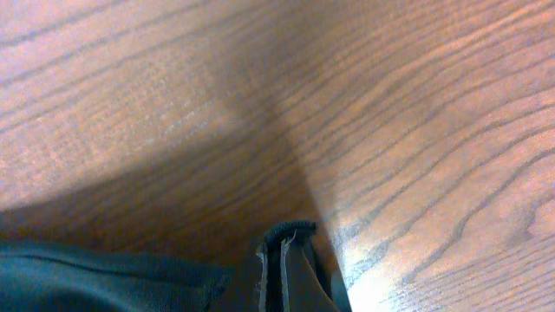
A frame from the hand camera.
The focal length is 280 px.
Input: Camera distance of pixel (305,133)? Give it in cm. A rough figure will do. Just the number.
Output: 17
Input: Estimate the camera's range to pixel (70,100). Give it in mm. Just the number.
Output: 180
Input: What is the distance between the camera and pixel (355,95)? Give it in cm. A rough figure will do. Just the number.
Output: 17
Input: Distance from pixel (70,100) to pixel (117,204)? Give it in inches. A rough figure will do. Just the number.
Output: 3
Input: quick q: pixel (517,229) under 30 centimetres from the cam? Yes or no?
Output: Yes
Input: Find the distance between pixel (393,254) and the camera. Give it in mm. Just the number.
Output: 169
